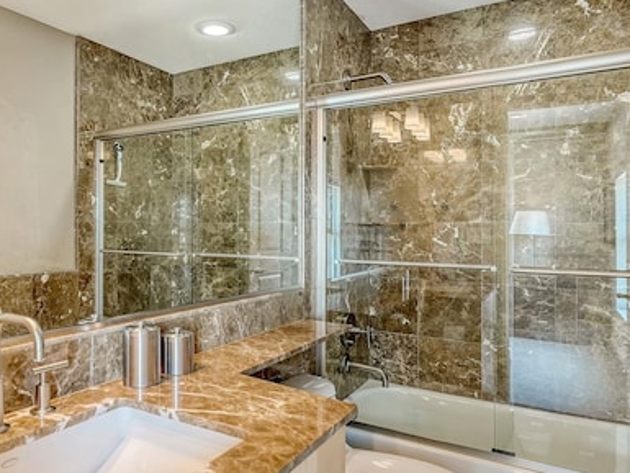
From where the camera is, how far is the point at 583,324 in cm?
260

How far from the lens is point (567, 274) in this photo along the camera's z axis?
103 inches

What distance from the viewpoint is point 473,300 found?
8.90 feet

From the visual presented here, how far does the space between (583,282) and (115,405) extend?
2.41m

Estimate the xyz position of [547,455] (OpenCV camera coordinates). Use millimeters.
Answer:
(991, 957, 2248)

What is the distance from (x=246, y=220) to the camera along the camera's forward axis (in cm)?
185

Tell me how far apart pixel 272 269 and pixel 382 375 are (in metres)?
1.20

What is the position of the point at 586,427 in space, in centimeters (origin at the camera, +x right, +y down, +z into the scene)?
(125, 90, 245)

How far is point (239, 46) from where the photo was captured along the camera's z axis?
1748 millimetres

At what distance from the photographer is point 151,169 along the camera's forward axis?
134 centimetres

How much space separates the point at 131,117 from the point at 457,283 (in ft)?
6.73

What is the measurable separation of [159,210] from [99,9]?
58 centimetres

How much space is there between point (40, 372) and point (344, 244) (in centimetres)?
176

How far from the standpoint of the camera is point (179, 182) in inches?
58.7

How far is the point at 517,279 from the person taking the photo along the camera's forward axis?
2.67 metres

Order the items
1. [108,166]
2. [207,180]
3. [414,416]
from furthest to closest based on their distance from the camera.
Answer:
[414,416] → [207,180] → [108,166]

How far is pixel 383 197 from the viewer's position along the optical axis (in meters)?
2.83

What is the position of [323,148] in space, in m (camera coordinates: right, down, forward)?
(0.03, -0.40, 2.16)

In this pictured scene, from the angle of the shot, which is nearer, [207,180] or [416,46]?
[207,180]

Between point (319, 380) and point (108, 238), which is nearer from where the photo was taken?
point (108, 238)

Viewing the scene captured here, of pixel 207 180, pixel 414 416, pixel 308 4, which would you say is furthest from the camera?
pixel 414 416

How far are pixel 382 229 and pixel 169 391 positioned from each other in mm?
1954

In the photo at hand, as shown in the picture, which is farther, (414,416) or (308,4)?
(414,416)
